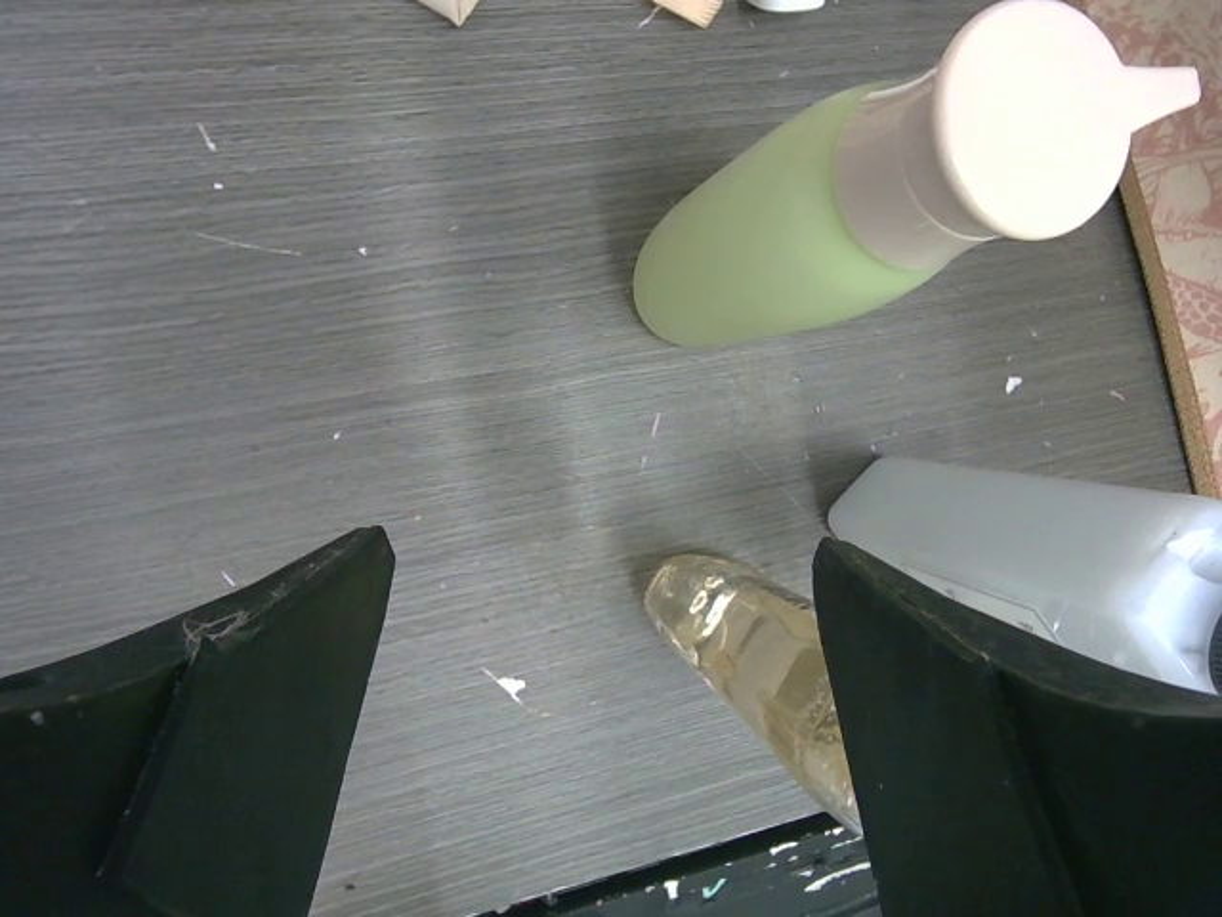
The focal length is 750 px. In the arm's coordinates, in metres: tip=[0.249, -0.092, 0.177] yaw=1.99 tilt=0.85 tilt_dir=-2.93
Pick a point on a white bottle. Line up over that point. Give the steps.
White bottle: pixel (1104, 572)
Going straight down, the gripper lands at: (512, 480)
Offset right in the picture ≈ 0.148 m
Offset up in the picture ≈ -0.014 m
Picture right, in the arm's axes = (cos(yaw), sin(yaw)) = (cos(1.99), sin(1.99)) = (-0.407, 0.913)
Picture up, in the arm's axes = (-sin(yaw), cos(yaw)) = (-0.913, -0.407)
Move = offset right × picture right + offset up × picture up = 0.148 × (-0.407, 0.913) + (-0.014) × (-0.913, -0.407) = (-0.047, 0.141) m
Target = tip + move = (0.249, -0.092) + (-0.047, 0.141) = (0.202, 0.049) m
Distance to move = √((-0.047)² + 0.141²) = 0.149 m
Already lined up (within 0.02 m)? 0.149 ≥ 0.02, so no
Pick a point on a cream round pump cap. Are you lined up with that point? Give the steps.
Cream round pump cap: pixel (1037, 113)
Going straight down, the gripper lands at: (512, 480)
Offset right in the picture ≈ 0.086 m
Offset up in the picture ≈ 0.088 m
Picture right, in the arm's axes = (cos(yaw), sin(yaw)) = (cos(1.99), sin(1.99)) = (-0.407, 0.913)
Picture up, in the arm's axes = (-sin(yaw), cos(yaw)) = (-0.913, -0.407)
Move = offset right × picture right + offset up × picture up = 0.086 × (-0.407, 0.913) + 0.088 × (-0.913, -0.407) = (-0.115, 0.043) m
Target = tip + move = (0.249, -0.092) + (-0.115, 0.043) = (0.134, -0.049) m
Distance to move = √((-0.115)² + 0.043²) = 0.123 m
Lined up (within 0.02 m)? 0.123 ≥ 0.02, so no
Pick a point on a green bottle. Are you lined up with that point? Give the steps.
Green bottle: pixel (860, 199)
Going straight down, the gripper lands at: (512, 480)
Offset right in the picture ≈ 0.067 m
Offset up in the picture ≈ 0.079 m
Picture right, in the arm's axes = (cos(yaw), sin(yaw)) = (cos(1.99), sin(1.99)) = (-0.407, 0.913)
Picture up, in the arm's axes = (-sin(yaw), cos(yaw)) = (-0.913, -0.407)
Move = offset right × picture right + offset up × picture up = 0.067 × (-0.407, 0.913) + 0.079 × (-0.913, -0.407) = (-0.099, 0.029) m
Target = tip + move = (0.249, -0.092) + (-0.099, 0.029) = (0.150, -0.063) m
Distance to move = √((-0.099)² + 0.029²) = 0.103 m
Lined up (within 0.02 m)? 0.103 ≥ 0.02, so no
